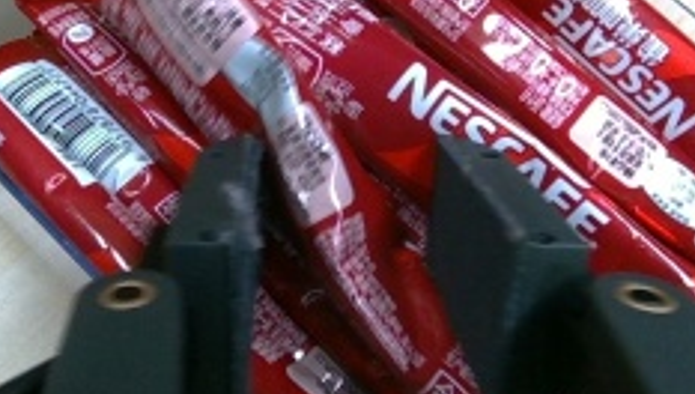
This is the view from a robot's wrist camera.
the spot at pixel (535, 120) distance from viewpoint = 124 millimeters.
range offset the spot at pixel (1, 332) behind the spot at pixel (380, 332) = 61 millimeters.
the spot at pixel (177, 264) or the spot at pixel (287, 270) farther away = The spot at pixel (287, 270).
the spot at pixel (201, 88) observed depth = 101 millimeters.
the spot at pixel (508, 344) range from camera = 75 millimeters.
